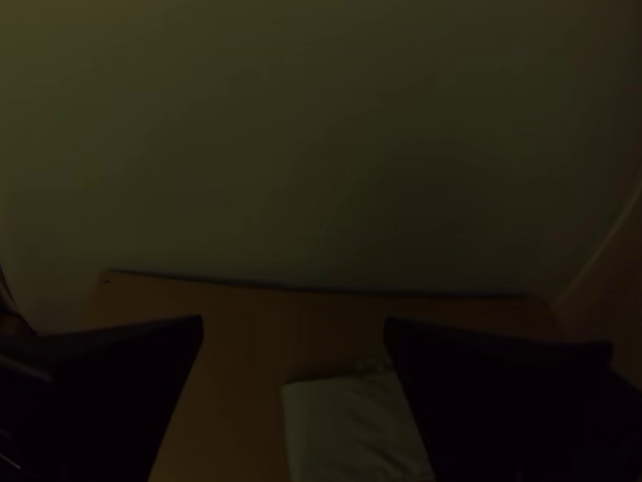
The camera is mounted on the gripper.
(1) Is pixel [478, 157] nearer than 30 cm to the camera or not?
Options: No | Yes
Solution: No
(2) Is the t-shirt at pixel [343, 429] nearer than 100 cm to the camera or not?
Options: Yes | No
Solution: Yes
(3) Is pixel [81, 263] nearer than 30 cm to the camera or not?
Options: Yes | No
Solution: No
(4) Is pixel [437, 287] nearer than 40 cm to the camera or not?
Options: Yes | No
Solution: No
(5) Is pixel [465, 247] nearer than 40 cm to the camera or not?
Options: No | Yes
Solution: No
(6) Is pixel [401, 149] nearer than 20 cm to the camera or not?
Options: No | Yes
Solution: No
